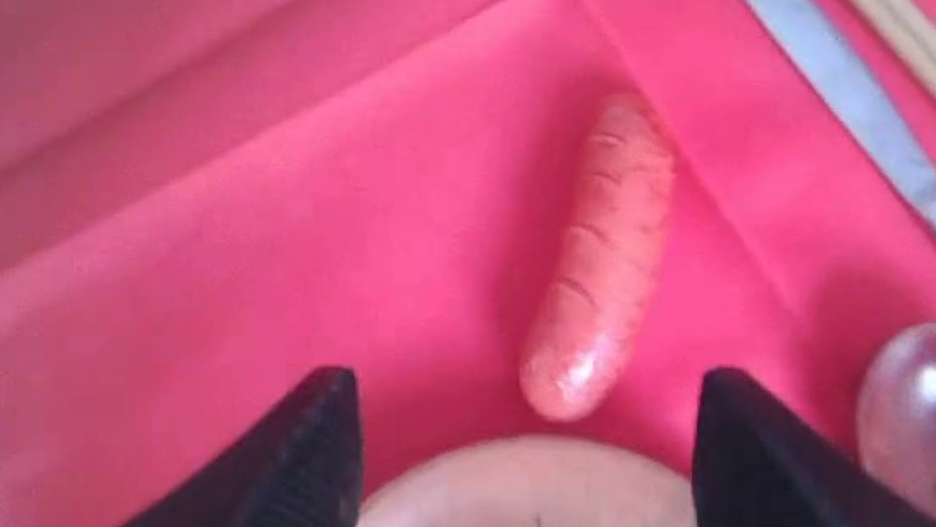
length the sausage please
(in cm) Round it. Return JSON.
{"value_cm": 9}
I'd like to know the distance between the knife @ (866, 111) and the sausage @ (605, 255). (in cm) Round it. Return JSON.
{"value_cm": 9}
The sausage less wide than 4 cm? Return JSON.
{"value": true}
